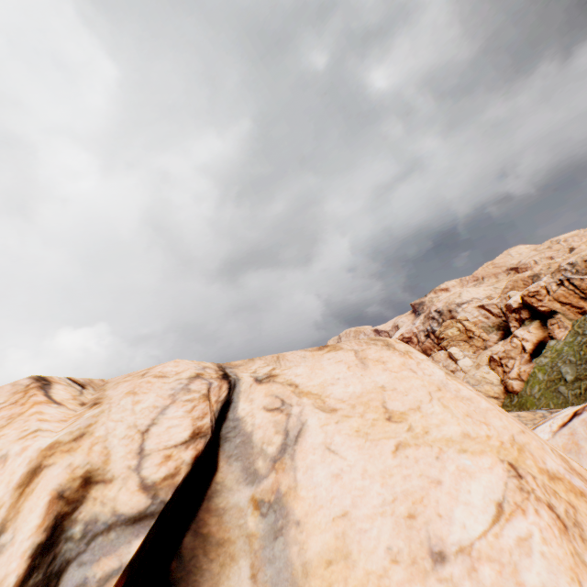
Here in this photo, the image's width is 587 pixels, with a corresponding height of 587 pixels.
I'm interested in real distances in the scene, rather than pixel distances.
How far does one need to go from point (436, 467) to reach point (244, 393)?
4.43 metres

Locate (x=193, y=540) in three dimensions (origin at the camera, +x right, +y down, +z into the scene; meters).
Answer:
(-1.59, 3.92, 4.66)

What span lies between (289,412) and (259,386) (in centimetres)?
112

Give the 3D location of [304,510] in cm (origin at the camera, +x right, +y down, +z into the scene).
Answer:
(19, 382, 517)

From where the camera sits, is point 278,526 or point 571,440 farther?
point 571,440

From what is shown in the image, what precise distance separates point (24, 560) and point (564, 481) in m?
8.99

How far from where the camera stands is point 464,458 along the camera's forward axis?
615cm

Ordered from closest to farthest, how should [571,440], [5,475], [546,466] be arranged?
[5,475] < [546,466] < [571,440]

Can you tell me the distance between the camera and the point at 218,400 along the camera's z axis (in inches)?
263

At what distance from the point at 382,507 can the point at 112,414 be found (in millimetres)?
5018

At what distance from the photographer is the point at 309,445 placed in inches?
246

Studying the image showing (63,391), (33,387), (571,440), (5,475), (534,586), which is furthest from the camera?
(571,440)

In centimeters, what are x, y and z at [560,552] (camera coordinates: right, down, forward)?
(441, 427, 484)

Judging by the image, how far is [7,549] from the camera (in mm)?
3340

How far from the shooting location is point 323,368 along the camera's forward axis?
866cm

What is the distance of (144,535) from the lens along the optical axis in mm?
3803

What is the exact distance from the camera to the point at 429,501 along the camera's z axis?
5.36m

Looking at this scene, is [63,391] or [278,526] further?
[63,391]

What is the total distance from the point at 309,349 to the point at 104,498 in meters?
6.77

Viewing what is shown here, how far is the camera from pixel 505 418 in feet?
23.6

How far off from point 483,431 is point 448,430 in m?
0.82

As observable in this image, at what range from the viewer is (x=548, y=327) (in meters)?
36.2

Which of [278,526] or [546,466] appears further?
[546,466]
